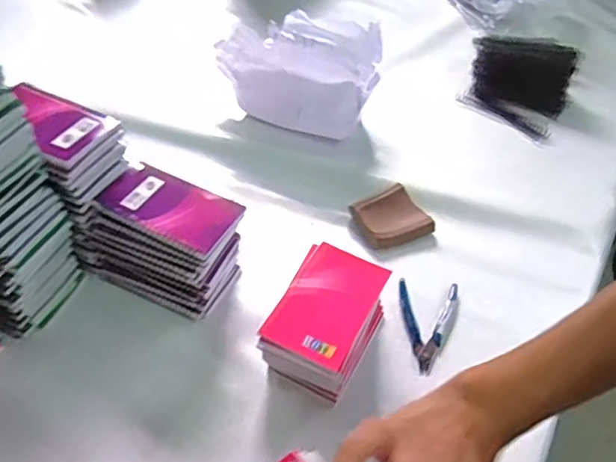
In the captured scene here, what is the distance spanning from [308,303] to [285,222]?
0.242m

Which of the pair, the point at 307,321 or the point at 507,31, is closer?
the point at 307,321

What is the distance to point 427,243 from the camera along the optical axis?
2.516ft

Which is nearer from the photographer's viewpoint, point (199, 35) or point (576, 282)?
point (576, 282)

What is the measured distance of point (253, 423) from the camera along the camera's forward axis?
1.933 feet

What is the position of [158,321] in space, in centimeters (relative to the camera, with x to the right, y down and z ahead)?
(-16.9, 10.2, 65.4)

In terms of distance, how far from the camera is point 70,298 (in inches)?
26.16

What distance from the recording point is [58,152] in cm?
58.4

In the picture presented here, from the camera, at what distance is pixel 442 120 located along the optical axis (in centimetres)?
105.1

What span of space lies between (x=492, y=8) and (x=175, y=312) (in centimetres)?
94.9

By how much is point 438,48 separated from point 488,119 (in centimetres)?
29.0

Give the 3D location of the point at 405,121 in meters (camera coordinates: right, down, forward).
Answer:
(0.197, -0.221, 1.174)

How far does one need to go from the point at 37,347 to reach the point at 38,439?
0.098m

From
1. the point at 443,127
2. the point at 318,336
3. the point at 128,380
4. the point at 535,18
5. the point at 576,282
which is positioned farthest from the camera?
the point at 535,18

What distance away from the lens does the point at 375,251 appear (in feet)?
2.471

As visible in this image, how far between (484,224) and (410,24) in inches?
25.21

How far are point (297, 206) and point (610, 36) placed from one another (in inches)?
35.49

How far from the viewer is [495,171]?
3.292 ft

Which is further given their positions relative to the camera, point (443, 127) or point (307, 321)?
point (443, 127)

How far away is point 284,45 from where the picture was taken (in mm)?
842

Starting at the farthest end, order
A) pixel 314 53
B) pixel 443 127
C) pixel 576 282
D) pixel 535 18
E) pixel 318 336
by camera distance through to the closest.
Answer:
pixel 535 18 > pixel 443 127 > pixel 314 53 > pixel 576 282 > pixel 318 336

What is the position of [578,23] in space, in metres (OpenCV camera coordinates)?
(0.574, -0.441, 1.235)

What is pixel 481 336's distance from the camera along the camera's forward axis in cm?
67.5
